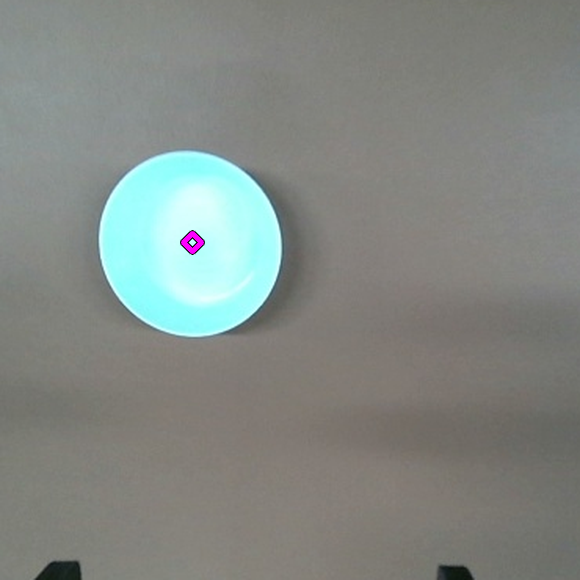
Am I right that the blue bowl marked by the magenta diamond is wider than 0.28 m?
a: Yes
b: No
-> b
